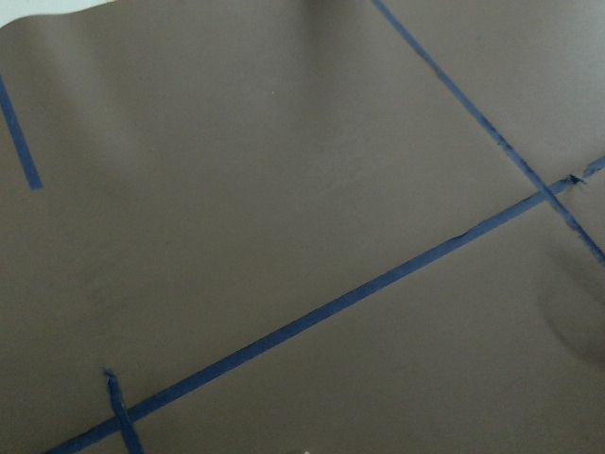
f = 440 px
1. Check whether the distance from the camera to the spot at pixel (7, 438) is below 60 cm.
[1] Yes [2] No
[1]
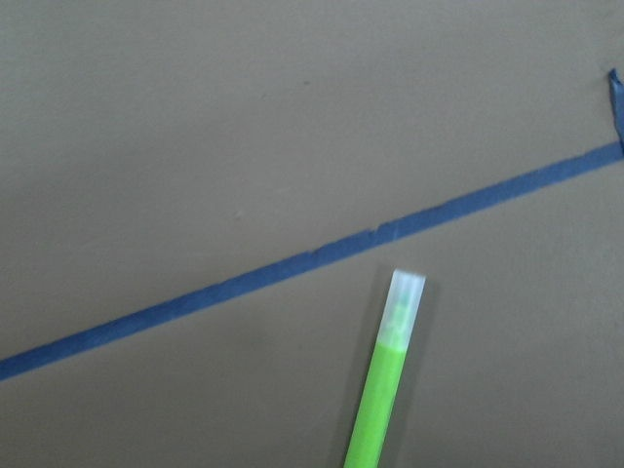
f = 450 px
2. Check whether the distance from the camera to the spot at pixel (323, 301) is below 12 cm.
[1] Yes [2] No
[2]
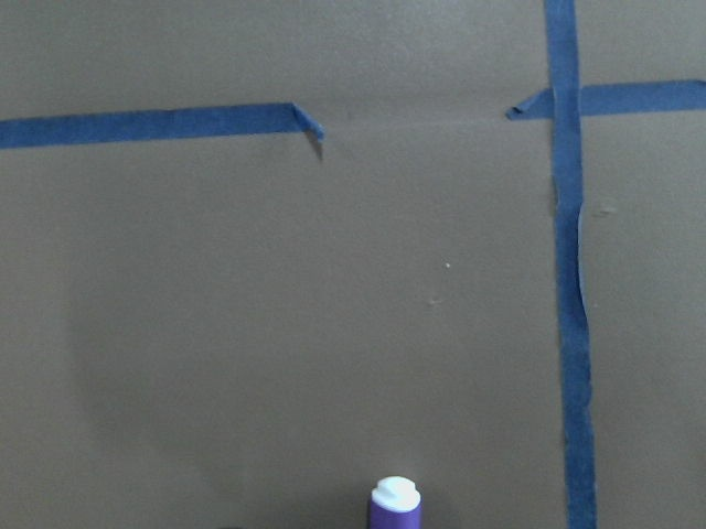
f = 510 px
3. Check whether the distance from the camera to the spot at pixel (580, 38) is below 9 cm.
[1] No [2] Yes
[1]
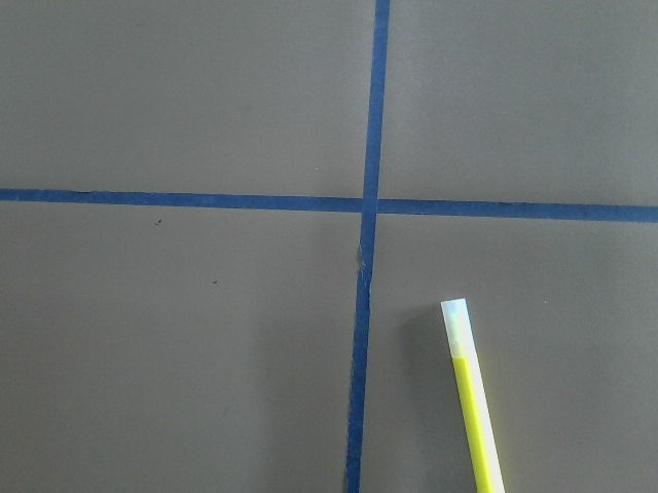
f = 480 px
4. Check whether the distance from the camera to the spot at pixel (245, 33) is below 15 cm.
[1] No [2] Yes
[1]
